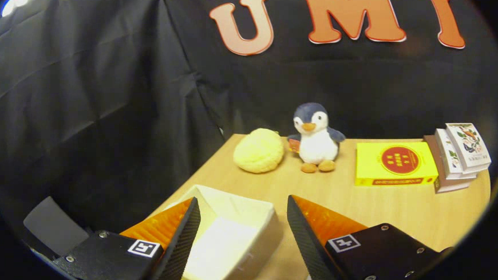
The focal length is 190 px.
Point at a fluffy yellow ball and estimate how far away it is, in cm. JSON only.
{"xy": [259, 150], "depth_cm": 54.1}
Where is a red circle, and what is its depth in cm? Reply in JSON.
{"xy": [395, 164], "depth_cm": 37.6}
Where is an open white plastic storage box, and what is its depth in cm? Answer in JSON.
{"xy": [233, 241], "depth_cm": 35.8}
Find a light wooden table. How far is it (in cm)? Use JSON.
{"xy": [382, 213], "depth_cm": 29.6}
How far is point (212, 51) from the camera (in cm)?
90.4
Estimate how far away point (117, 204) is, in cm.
78.2
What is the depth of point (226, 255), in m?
0.325
